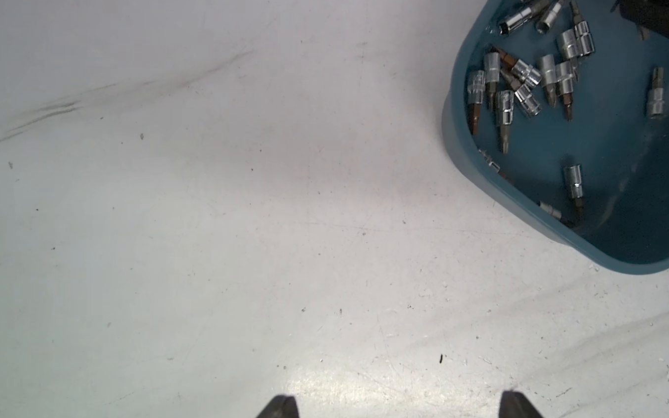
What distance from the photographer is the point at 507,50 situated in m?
0.21

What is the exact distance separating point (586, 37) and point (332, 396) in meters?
0.29

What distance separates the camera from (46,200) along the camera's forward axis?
0.727 ft

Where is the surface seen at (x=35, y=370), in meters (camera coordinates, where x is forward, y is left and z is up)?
(0.223, 0.173, -0.089)

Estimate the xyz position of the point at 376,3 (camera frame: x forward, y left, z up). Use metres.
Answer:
(0.218, -0.029, 0.125)

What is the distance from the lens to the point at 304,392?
22.2 centimetres

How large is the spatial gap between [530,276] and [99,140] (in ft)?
0.94

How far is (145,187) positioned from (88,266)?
0.06 meters

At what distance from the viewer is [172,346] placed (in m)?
0.22

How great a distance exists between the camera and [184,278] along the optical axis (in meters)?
0.22

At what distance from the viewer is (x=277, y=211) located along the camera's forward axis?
0.723ft

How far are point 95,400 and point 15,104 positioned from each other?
168 mm

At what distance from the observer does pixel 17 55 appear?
0.724 ft

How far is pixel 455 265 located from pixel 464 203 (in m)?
0.04

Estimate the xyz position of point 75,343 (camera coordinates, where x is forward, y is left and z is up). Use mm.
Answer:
(222, 151, -75)

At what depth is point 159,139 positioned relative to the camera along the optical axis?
221 mm

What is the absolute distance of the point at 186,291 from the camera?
0.22m

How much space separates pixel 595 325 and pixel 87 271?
1.113 ft
